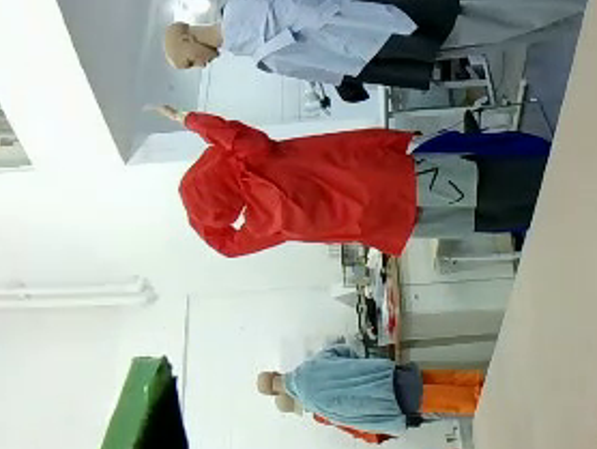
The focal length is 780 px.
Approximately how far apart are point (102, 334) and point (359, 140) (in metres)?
3.035

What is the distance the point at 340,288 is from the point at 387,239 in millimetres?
2929

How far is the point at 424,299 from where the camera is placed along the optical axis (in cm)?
466.1

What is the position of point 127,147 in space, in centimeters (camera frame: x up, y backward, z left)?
(45.5, -464.4, 104.2)

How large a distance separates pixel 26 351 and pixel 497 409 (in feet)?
14.644

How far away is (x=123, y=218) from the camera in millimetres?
4958

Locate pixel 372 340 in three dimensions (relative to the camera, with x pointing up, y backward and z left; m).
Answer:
(-0.770, -5.106, -0.479)

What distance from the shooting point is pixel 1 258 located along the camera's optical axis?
5.064 m

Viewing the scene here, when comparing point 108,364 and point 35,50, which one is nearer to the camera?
point 35,50

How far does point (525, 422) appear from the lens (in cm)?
85.0

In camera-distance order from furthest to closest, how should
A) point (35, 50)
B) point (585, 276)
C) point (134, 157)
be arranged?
point (134, 157)
point (35, 50)
point (585, 276)

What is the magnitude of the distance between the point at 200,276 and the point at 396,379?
5.536 feet

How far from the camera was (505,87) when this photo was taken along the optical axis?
434.2 centimetres

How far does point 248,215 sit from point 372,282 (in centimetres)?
248.0

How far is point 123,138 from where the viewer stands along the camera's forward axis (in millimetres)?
4542

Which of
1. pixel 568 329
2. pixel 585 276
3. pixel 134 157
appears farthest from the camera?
pixel 134 157

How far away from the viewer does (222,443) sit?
4.885 meters

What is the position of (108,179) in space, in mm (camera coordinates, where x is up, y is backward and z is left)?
(266, -4730, 1181)

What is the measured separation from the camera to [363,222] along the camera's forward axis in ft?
8.985

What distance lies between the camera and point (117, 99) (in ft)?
14.403

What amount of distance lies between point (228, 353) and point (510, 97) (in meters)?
2.515
